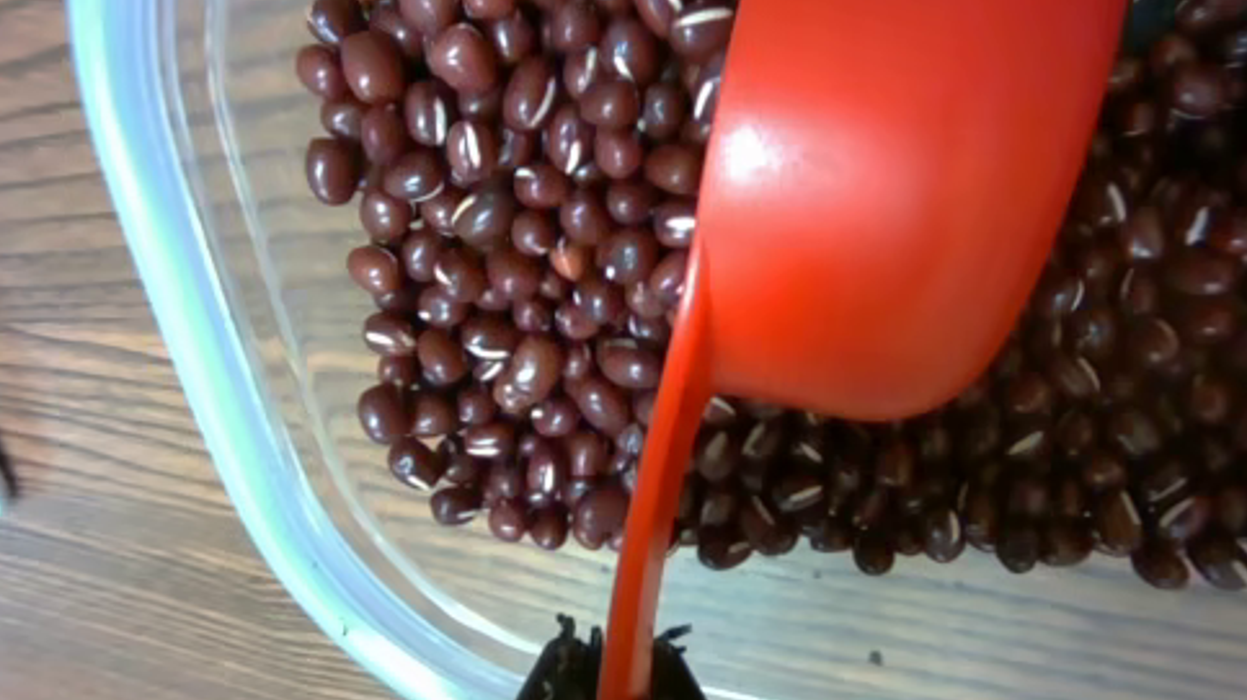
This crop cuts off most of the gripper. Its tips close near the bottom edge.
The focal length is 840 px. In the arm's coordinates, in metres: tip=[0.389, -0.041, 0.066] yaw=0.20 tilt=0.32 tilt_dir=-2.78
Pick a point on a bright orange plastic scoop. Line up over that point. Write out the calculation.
Bright orange plastic scoop: pixel (928, 24)
Going straight down, the gripper lands at: (692, 538)
Gap right in the picture ≈ 0.021 m
Gap up in the picture ≈ 0.068 m
Picture right, in the arm's axes = (cos(yaw), sin(yaw)) = (cos(0.20), sin(0.20)) = (0.980, 0.199)
Picture up, in the arm's axes = (-sin(yaw), cos(yaw)) = (-0.199, 0.980)
Move = gap right × picture right + gap up × picture up = 0.021 × (0.980, 0.199) + 0.068 × (-0.199, 0.980) = (0.007, 0.071) m
Target = tip + move = (0.389, -0.041) + (0.007, 0.071) = (0.396, 0.030) m
Distance to move = √(0.007² + 0.071²) = 0.071 m
Lined up to begin with (within 0.02 m)? 0.071 ≥ 0.02, so no
